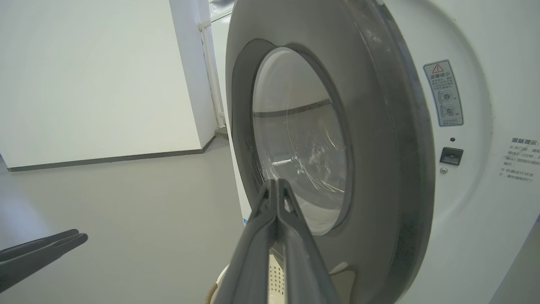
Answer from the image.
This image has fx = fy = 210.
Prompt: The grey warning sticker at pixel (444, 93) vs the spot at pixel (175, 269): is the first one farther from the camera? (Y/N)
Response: N

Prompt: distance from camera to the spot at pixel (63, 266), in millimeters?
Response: 716 mm

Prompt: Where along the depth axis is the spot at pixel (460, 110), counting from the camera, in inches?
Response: 8.9 in

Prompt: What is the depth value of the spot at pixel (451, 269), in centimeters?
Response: 27.3 cm

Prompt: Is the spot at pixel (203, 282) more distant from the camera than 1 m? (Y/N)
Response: N

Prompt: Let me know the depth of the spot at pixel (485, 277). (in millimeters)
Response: 244 mm

